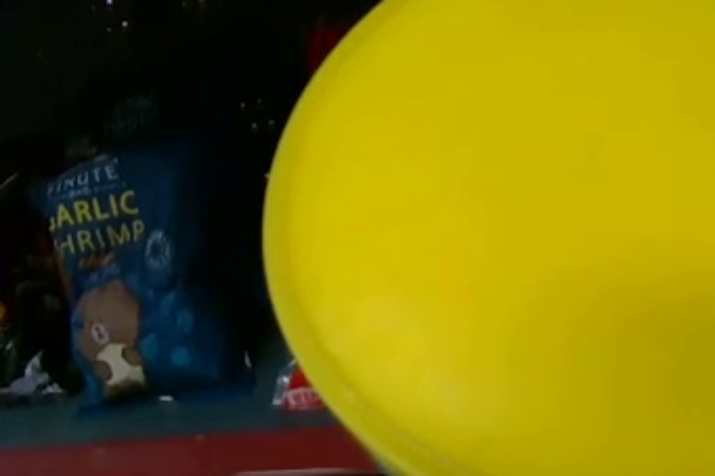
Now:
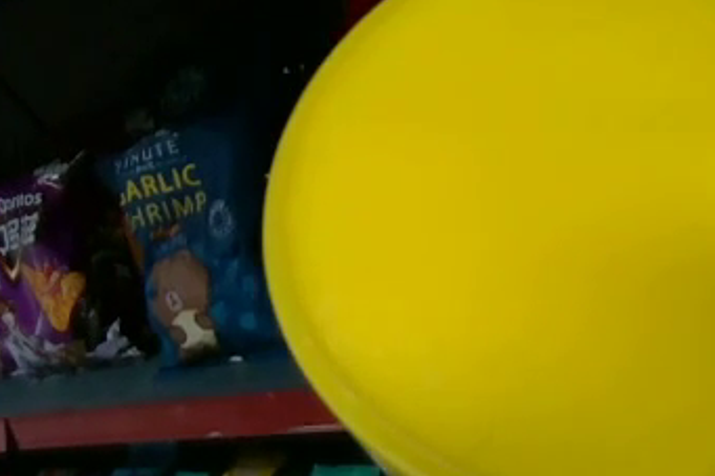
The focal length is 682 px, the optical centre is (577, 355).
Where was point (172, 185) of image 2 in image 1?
[108, 212]
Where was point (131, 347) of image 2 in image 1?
[51, 383]
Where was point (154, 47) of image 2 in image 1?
[102, 73]
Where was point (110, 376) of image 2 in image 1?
[26, 414]
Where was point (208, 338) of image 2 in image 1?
[136, 375]
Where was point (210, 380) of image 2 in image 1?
[140, 420]
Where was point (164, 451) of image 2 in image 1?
out of view
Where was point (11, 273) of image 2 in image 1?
out of view
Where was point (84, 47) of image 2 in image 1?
[28, 69]
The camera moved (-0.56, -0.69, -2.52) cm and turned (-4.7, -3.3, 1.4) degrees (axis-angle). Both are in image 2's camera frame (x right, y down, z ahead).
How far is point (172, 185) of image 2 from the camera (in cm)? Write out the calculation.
In image 1: (108, 212)
Lens distortion: too large to triangulate
Depth ≈ 64.5 cm
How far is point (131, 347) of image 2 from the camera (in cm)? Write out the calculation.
In image 1: (51, 383)
Lens distortion: too large to triangulate
Depth ≈ 74.0 cm
